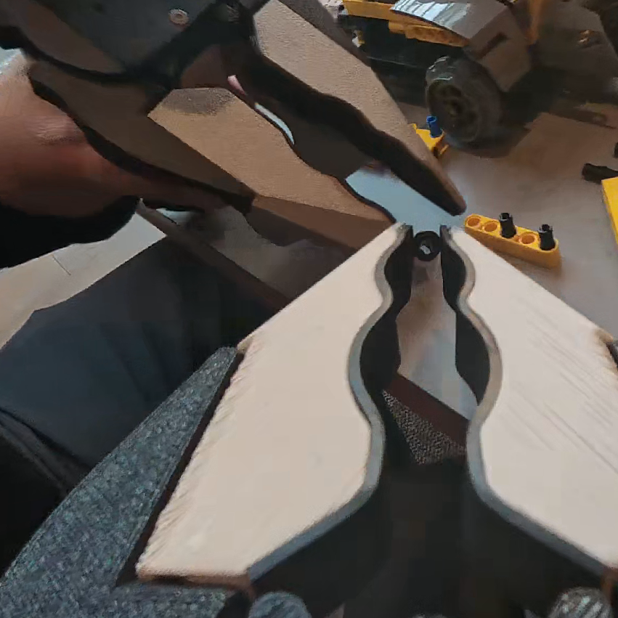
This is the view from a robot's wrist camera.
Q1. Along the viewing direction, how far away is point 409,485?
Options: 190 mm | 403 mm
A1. 190 mm

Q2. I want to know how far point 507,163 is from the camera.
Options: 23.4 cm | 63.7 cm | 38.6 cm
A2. 23.4 cm

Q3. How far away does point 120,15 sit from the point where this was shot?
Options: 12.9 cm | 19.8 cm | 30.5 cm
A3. 19.8 cm

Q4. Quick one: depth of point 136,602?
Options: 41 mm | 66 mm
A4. 66 mm

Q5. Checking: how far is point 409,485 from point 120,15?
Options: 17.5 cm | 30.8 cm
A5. 17.5 cm

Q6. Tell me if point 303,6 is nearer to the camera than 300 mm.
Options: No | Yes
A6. Yes

